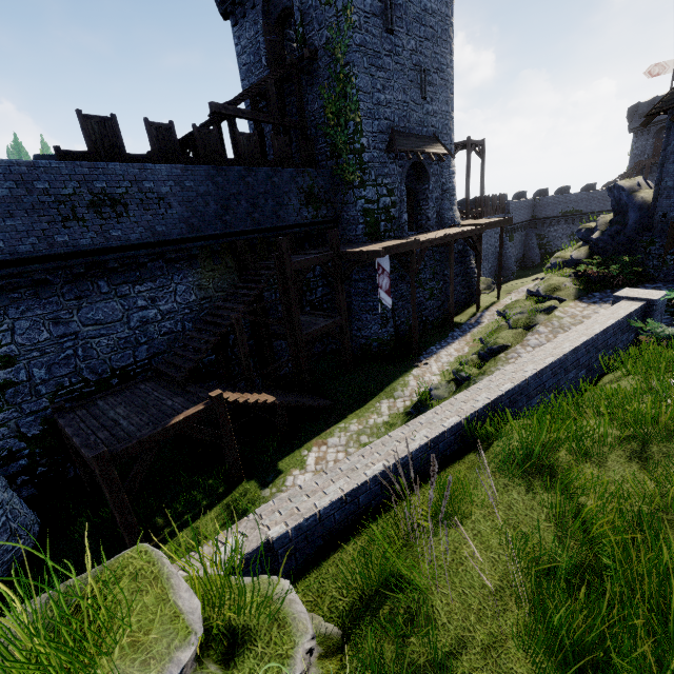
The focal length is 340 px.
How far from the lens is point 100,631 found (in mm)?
1960

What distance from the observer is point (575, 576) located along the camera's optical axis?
2.93 m

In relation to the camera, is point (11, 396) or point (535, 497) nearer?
point (535, 497)

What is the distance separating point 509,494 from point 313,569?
2.33 meters

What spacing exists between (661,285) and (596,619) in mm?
18904

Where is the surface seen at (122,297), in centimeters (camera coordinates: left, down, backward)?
(776, -143, -1220)

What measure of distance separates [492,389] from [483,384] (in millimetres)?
187

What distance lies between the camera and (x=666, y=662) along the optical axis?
2111mm

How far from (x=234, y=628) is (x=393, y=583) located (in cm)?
135

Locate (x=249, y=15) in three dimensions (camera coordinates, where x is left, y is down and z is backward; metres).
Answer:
(5.09, -18.63, -19.52)

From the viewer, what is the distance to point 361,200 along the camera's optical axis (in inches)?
709

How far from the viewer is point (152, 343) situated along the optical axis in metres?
13.2

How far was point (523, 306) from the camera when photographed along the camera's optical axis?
695 inches

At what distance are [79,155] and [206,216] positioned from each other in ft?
13.9

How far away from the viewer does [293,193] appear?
1680cm

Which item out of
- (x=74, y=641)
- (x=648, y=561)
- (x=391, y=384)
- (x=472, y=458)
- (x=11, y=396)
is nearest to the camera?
(x=74, y=641)

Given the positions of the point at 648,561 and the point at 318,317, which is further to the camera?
the point at 318,317

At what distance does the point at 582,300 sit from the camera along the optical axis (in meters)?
16.0

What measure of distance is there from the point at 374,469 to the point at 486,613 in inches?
74.1

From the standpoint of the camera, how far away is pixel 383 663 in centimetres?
230

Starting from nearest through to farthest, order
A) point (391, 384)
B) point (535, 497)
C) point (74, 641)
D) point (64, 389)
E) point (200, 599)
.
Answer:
point (74, 641)
point (200, 599)
point (535, 497)
point (64, 389)
point (391, 384)

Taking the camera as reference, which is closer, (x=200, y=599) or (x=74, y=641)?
(x=74, y=641)

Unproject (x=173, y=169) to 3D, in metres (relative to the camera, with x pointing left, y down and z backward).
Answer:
(6.04, -6.20, -12.43)
